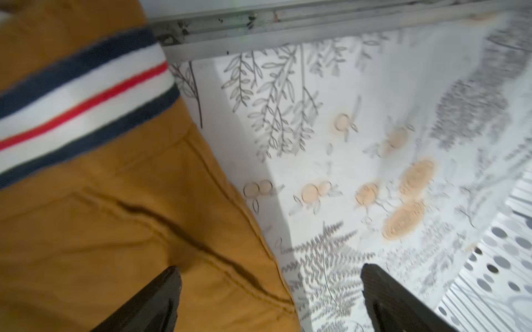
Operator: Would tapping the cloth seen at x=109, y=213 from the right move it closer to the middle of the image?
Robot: no
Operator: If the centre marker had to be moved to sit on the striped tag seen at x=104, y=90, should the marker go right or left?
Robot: left
